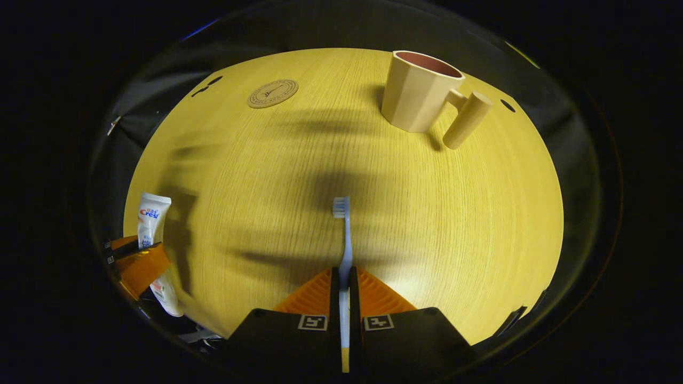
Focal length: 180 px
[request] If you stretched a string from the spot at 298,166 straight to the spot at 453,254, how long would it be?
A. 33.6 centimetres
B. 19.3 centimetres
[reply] B
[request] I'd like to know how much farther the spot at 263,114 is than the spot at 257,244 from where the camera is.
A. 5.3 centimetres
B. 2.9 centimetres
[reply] A
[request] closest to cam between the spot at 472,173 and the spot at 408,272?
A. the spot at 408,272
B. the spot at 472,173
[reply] A
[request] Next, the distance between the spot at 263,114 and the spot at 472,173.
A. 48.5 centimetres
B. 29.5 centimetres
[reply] B
